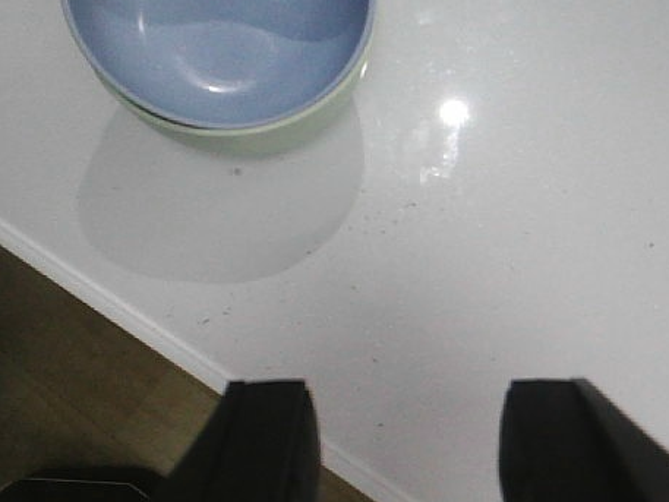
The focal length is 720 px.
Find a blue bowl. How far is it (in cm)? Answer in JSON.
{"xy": [226, 16], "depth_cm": 38.2}
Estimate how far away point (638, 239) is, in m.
0.357
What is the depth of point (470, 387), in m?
0.327
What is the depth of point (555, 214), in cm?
36.1
